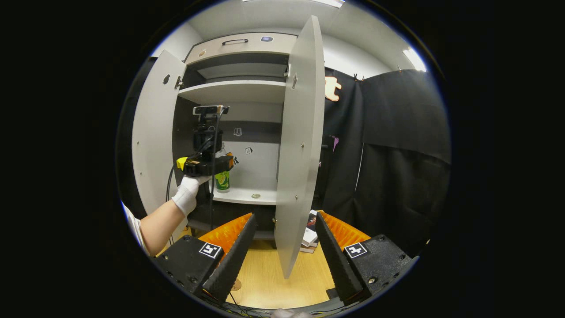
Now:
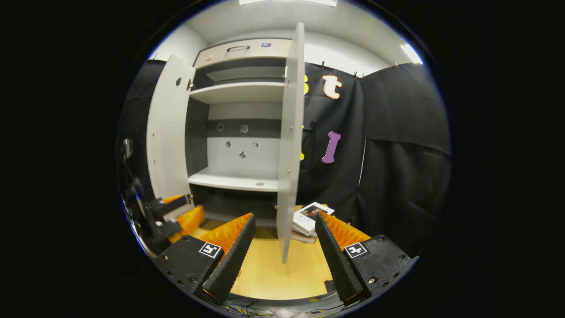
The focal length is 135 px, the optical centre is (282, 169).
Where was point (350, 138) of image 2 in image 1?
[348, 142]
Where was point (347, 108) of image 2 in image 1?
[346, 112]
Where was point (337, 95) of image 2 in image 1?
[336, 97]
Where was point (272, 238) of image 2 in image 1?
[270, 249]
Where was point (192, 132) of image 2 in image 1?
[180, 136]
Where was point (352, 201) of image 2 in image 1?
[348, 206]
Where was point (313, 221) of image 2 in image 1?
[312, 230]
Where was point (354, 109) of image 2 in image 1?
[353, 112]
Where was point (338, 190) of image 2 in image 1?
[334, 195]
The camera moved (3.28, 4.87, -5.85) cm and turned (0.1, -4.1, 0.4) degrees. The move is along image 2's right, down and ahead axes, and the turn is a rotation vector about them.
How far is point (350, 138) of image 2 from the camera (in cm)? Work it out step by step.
Same point in image 1: (348, 142)
Lens distortion: too large to triangulate
Depth by eye: about 108.0 cm
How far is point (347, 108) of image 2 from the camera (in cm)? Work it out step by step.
Same point in image 1: (346, 112)
Lens distortion: too large to triangulate
Depth by eye: about 101.3 cm
